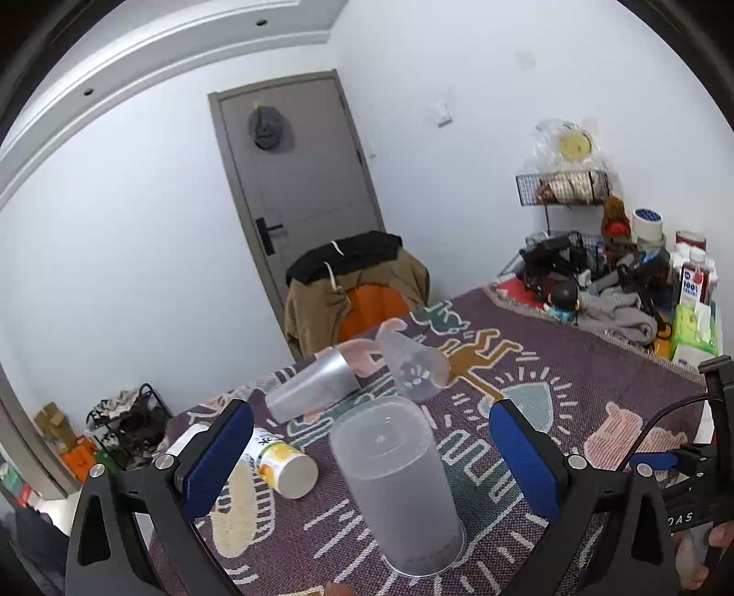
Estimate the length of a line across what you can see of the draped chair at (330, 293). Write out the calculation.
Physical span ≈ 57.2 cm
Endpoints: (285, 314), (415, 257)
Span in pixels = √((415 - 285)² + (314 - 257)²) = 142 px
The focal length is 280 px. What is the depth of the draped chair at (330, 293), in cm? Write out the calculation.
Distance = focal length · physical span / span in pixels = 280 · 57.2 / 142 = 112.8 cm
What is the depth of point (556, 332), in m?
0.436
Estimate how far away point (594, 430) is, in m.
0.239
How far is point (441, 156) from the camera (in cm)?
108.9
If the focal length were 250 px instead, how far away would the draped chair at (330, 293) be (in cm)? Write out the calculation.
Distance = focal length · physical span / span in pixels = 250 · 57.2 / 142 = 100.7 cm
